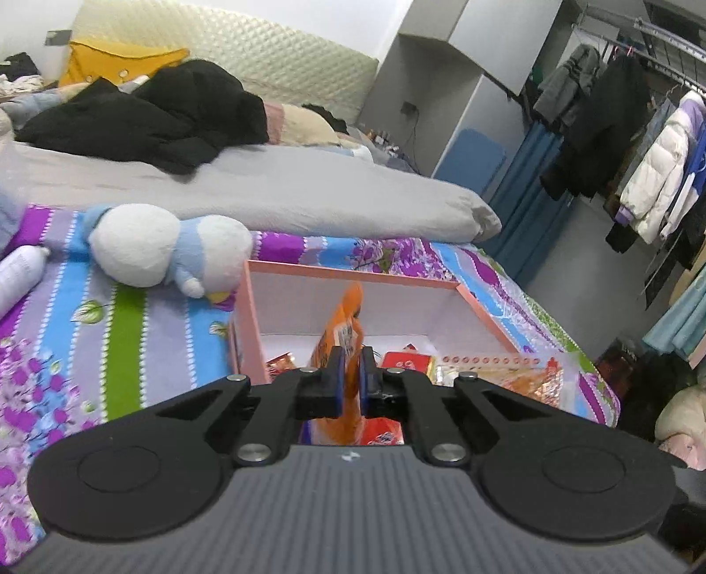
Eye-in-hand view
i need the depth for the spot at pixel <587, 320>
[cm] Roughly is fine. 186 cm.
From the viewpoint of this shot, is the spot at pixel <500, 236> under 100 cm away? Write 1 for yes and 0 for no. 0
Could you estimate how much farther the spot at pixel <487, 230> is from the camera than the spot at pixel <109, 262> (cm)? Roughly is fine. 80 cm.
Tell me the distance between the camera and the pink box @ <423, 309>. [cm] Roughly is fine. 50 cm.
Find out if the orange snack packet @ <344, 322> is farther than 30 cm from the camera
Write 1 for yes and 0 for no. 0
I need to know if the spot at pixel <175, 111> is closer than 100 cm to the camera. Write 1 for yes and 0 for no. 1
